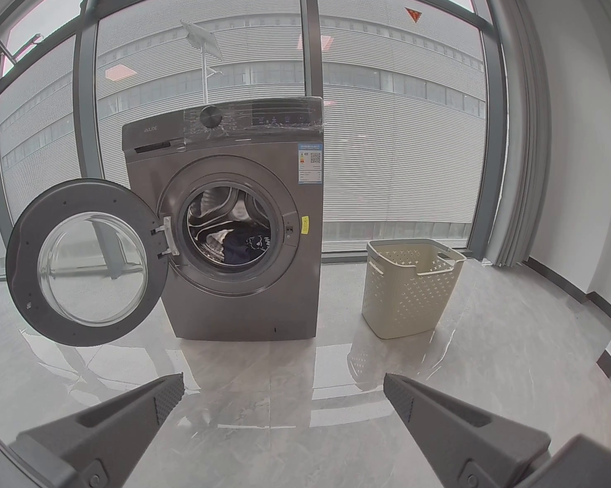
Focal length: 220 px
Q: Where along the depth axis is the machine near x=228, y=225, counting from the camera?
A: Approximately 74.4 centimetres.
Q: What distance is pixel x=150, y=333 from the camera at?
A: Approximately 77.2 centimetres.
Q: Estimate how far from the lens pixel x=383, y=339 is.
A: Approximately 82.8 centimetres.
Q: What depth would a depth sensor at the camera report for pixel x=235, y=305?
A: Approximately 71.7 centimetres.
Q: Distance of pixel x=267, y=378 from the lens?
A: Approximately 63.7 centimetres.
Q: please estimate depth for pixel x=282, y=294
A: Approximately 72.2 centimetres.
